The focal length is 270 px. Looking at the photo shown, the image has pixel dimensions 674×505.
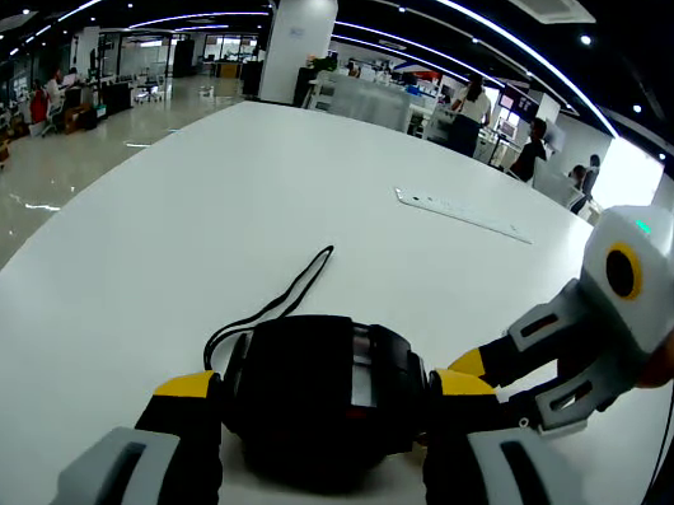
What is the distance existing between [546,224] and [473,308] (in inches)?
22.50

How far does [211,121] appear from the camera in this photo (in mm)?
532

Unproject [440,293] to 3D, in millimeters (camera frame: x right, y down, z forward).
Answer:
(101, 40, 248)

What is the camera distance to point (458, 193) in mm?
500

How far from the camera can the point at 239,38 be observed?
422.5cm

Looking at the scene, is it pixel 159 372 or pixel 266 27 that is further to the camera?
pixel 266 27

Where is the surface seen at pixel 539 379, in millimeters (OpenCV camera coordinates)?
(195, 122, 181)

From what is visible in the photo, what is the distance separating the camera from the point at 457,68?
15.281ft

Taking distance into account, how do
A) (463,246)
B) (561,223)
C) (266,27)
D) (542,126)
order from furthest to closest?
(266,27) → (542,126) → (561,223) → (463,246)

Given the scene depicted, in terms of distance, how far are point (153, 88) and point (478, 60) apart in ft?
22.754

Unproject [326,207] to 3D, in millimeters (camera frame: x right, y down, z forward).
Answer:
(-13, -53, 320)

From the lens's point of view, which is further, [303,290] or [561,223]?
[561,223]

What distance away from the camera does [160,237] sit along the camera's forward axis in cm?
21.3

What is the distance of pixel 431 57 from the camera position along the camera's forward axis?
4.659 m

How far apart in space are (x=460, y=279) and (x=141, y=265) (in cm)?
31.3

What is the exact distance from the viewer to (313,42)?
3847 mm

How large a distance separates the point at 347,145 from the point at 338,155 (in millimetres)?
89

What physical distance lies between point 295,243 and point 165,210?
148 millimetres

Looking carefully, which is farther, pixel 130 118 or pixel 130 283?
pixel 130 118

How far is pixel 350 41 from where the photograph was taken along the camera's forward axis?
184.01 inches

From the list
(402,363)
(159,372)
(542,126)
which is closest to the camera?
(402,363)

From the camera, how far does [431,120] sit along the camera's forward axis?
280.6 cm

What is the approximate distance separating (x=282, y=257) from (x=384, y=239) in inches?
4.69
